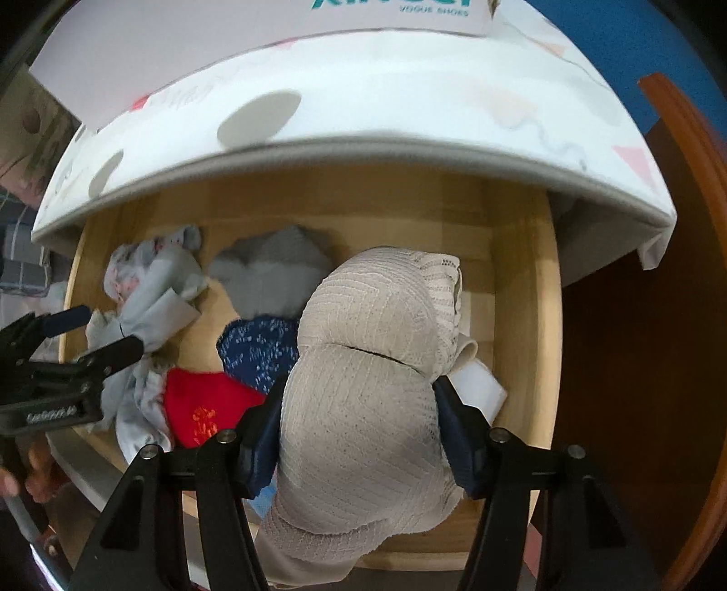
Give me the depth of point (404, 528). (in millimeters) Answer: 71mm.
Which one is less deep in the scene, point (326, 193) or point (209, 456)? Answer: Point (209, 456).
Let me know the depth of point (385, 82). (in millimeters) Answer: 66mm.
Tell me how much more distant point (181, 212) is than point (264, 251). (in millimeters) Answer: 64mm.
Distance, point (336, 113) to point (181, 212) (millimeters)? Answer: 262mm.
Can you tell how far point (336, 113) is from the camera (millimeters)? Answer: 65mm.
